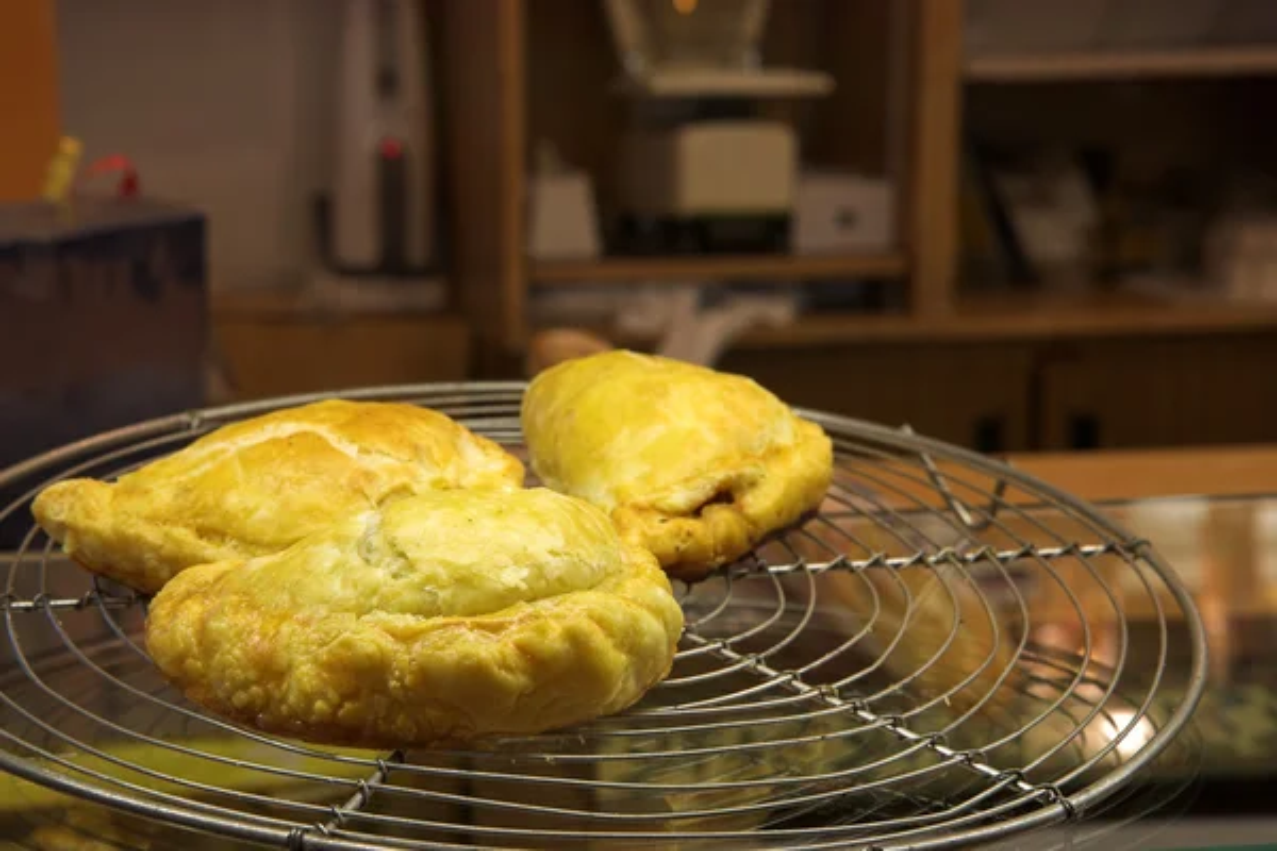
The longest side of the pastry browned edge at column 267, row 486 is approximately 13.8 centimetres.
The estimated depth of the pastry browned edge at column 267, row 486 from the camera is 72.9 centimetres.
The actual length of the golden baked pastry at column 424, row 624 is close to 14.8 centimetres.
